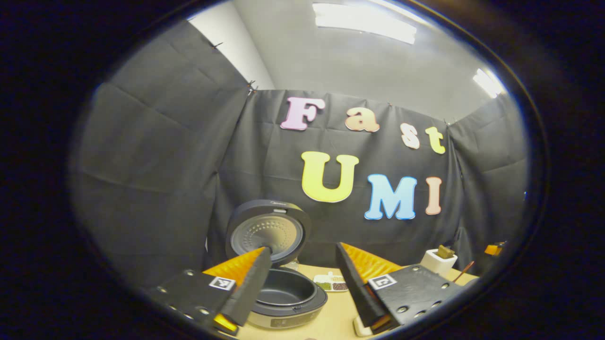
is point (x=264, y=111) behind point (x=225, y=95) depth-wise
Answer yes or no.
Yes
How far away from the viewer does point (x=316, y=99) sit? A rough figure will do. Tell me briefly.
Around 112 cm.
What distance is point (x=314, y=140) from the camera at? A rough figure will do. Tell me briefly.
Roughly 99 cm from the viewpoint.
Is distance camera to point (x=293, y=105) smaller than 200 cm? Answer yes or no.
Yes
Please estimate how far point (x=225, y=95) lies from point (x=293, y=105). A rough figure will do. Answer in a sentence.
They're about 55 cm apart.
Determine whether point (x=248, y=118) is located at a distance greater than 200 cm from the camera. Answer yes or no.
No
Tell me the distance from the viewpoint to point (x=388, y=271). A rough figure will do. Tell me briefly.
Depth: 7 cm.
